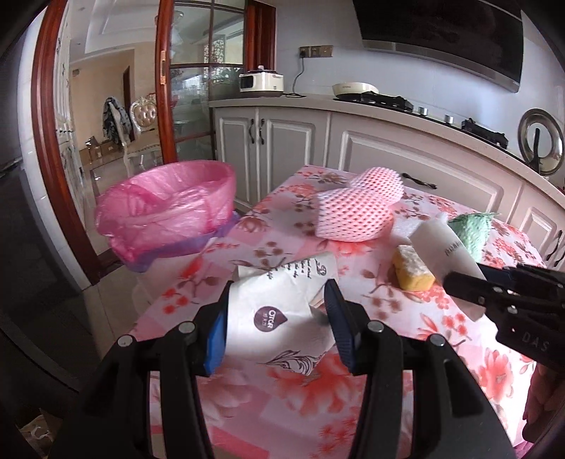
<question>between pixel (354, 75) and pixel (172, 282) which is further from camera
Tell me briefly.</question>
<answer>The more distant is pixel (354, 75).</answer>
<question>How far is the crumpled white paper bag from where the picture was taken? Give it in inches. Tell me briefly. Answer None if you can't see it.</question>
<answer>The depth is 3.8 in.</answer>
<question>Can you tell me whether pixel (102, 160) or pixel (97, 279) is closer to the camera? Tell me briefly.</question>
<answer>Closer: pixel (97, 279)</answer>
